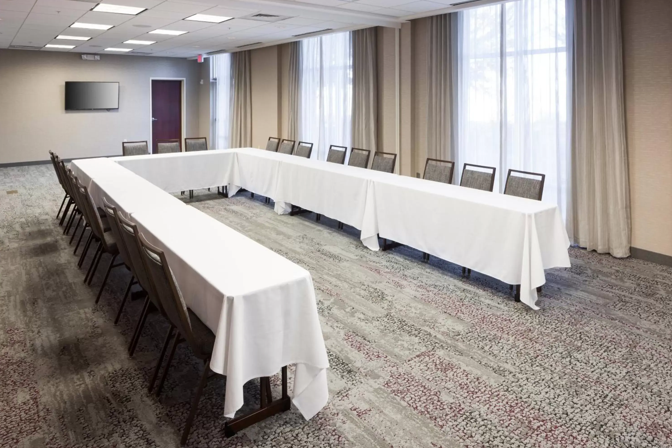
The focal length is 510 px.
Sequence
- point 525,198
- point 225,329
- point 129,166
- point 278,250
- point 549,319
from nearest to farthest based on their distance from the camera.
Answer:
point 225,329, point 549,319, point 525,198, point 278,250, point 129,166

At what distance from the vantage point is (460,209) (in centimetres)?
458

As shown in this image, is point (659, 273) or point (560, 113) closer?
point (659, 273)

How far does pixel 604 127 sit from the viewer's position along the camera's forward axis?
543cm

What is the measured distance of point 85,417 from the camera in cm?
270

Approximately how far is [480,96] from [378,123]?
6.68 feet

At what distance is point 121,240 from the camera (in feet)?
11.3

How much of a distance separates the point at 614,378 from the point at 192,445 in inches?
96.8

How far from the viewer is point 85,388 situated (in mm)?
2979

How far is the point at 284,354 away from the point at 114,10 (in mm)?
6069

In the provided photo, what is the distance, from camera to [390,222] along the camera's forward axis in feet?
17.8

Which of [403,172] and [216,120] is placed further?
[216,120]

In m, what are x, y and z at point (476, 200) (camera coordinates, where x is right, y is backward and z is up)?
(1.23, -4.52, 0.21)

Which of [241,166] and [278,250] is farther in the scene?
[241,166]

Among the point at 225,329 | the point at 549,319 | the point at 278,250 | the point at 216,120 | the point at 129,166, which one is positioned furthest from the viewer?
the point at 216,120

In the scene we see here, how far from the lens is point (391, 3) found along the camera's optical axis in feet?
20.5

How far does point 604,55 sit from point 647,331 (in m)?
3.00

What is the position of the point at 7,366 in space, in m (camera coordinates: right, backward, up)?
(-2.07, -3.23, -0.90)

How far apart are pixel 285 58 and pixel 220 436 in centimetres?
948

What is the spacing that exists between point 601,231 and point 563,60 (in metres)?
1.96

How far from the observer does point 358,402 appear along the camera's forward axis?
9.36 feet

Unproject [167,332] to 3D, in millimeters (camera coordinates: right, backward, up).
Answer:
(-1226, -3738, -787)

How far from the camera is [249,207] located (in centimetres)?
791
